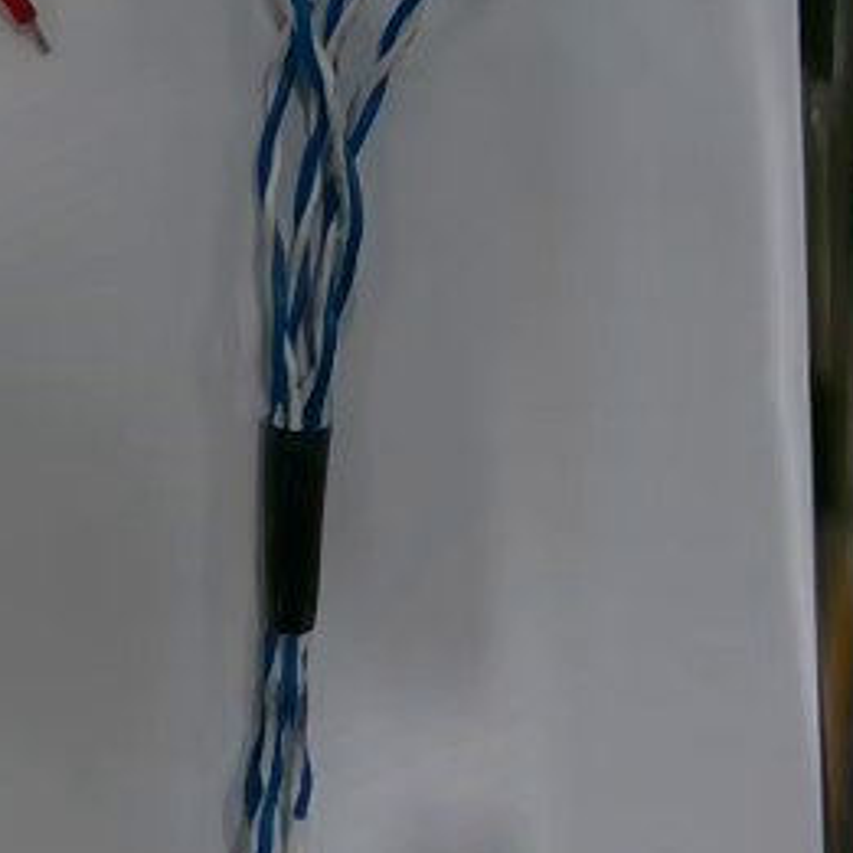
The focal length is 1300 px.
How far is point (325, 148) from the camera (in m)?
0.114
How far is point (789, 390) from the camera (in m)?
0.120
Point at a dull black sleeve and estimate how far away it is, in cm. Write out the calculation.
Pixel: (299, 524)
Opposite edges: (286, 636), (296, 434)
Size in the image = sqrt((296 - 286)**2 + (636 - 434)**2) = 202 px
Real size ~ 2.0 cm
Depth = focal length * real size / size in the image = 1300 * 2.0 / 202 = 12.9 cm
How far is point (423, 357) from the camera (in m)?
0.118
